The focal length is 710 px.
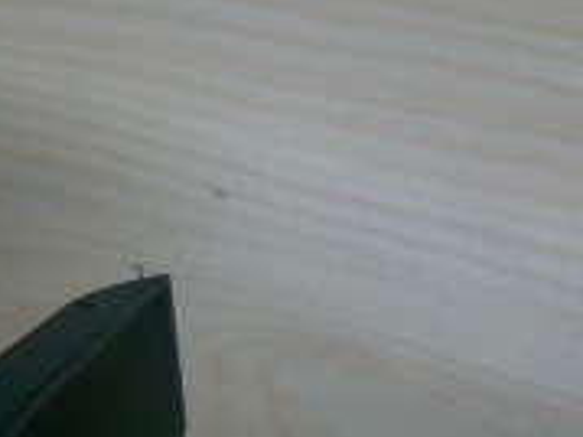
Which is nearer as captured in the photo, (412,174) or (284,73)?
(412,174)

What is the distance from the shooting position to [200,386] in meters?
0.17

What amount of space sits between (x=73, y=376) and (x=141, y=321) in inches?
0.49

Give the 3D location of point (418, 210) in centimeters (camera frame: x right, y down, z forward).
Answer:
(3.3, -0.2, 18.3)

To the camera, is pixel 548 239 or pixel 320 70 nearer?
pixel 548 239

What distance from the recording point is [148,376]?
84mm

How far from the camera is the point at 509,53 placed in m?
0.20

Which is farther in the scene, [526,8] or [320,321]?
[526,8]

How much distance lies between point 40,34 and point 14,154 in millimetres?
50

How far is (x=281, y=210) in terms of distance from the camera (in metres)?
0.19

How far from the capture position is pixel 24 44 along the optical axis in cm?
25.6

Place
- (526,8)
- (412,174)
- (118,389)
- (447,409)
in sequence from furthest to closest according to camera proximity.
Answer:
1. (526,8)
2. (412,174)
3. (447,409)
4. (118,389)

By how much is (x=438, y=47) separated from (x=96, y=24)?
0.11m

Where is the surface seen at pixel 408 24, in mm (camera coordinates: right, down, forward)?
(37, -60, 219)

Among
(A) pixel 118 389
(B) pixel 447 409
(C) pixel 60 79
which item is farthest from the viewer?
(C) pixel 60 79

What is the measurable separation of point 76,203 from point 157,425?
137 millimetres

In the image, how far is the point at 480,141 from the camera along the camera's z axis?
0.19 m

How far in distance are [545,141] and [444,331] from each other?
6.1 cm

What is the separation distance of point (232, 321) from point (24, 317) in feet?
0.18

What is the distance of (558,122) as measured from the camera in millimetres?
186

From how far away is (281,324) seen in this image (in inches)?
6.96

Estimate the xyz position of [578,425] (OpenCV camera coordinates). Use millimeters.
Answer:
(62, 45, 144)

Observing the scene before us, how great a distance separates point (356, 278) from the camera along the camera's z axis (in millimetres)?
178
